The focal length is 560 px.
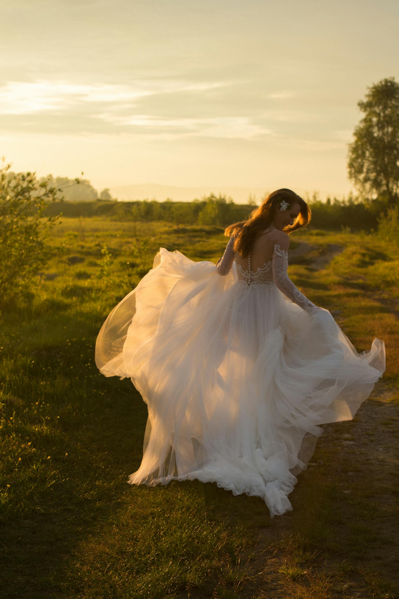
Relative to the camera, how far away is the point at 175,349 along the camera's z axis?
6407 millimetres

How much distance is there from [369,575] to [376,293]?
44.1 feet

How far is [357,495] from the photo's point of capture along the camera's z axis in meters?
5.48

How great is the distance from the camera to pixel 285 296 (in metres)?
7.25

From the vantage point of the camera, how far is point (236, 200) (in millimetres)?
48706

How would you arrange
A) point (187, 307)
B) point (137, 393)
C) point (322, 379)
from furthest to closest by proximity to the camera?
point (137, 393) → point (187, 307) → point (322, 379)

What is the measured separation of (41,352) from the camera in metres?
8.75

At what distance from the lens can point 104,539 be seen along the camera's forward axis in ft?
15.5

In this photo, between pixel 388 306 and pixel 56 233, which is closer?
pixel 388 306

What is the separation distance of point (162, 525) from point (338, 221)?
47.1 meters

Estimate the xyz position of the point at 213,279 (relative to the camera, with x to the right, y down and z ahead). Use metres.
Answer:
(0.17, -0.25, 7.17)

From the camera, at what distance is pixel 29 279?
39.6 ft

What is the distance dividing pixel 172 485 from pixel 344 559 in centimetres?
189

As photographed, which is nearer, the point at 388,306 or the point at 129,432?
the point at 129,432

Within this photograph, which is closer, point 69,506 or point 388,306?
point 69,506

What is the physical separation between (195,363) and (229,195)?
41741 mm

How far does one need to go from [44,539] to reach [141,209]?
145ft

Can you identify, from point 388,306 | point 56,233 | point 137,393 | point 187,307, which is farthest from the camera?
point 56,233

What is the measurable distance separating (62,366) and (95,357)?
5.08ft

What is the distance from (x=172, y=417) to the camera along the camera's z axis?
19.2 ft

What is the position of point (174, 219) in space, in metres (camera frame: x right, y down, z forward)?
(-1.95, -6.24, 44.27)

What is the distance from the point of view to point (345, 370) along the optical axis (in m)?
5.86

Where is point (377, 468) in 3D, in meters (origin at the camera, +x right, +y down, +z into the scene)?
(1.95, 1.85, 6.13)
